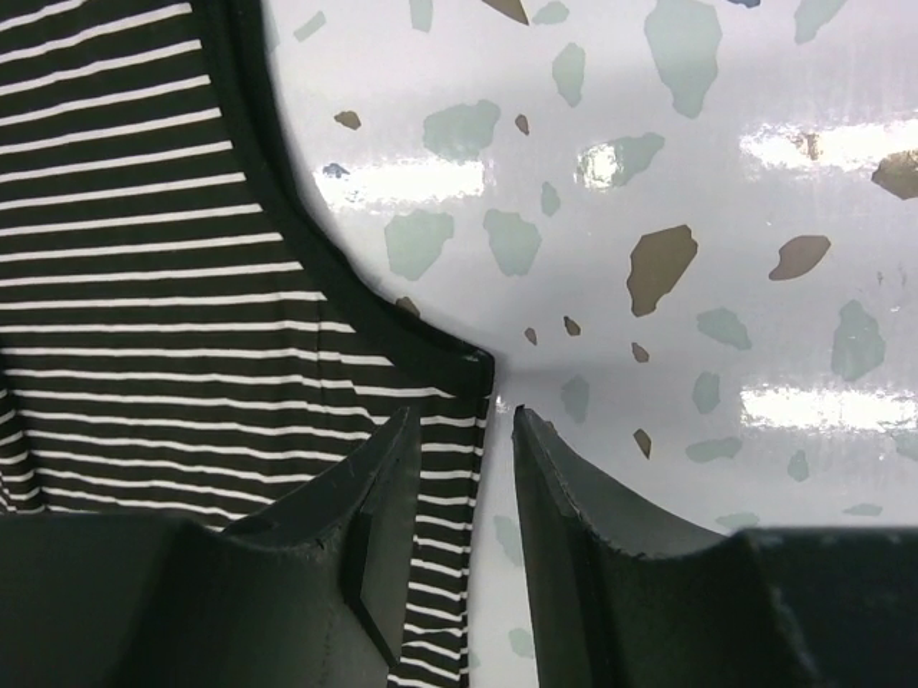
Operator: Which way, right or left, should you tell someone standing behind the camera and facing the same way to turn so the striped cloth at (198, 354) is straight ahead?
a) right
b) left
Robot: b
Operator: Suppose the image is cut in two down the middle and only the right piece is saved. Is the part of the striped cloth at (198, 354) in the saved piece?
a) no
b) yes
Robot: a
